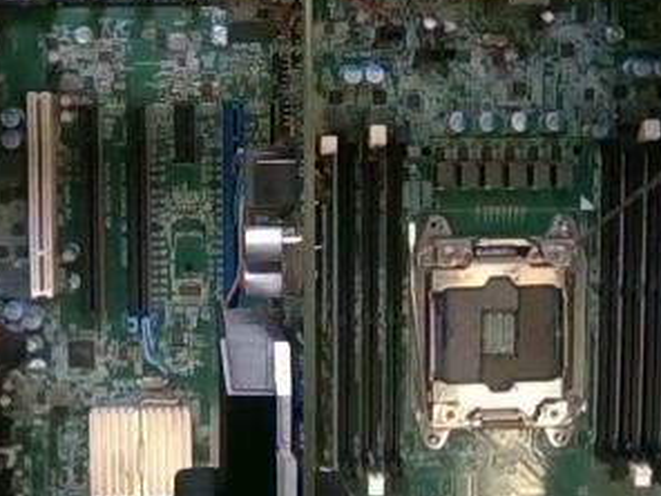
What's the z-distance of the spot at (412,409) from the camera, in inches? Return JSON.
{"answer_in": 15.7}
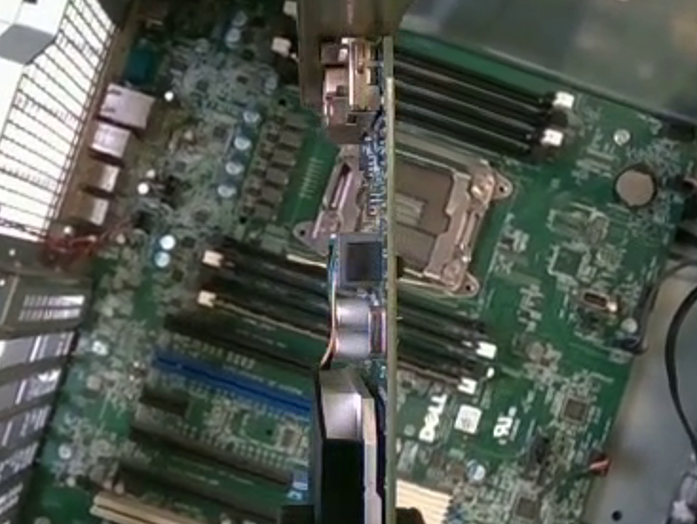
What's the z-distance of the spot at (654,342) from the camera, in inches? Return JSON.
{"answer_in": 16.4}
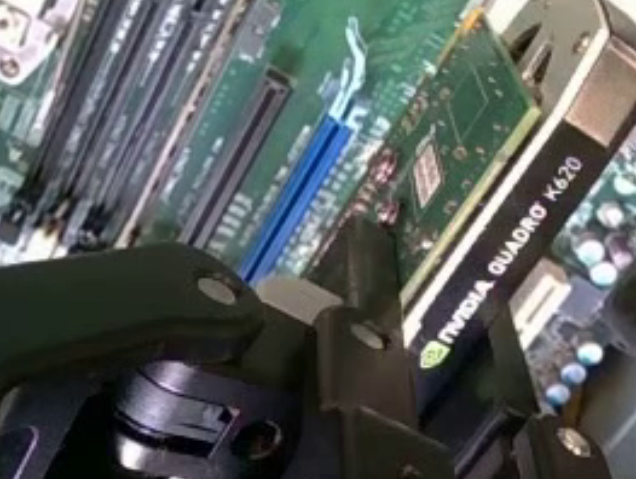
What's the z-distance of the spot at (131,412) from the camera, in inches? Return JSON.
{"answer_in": 4.2}
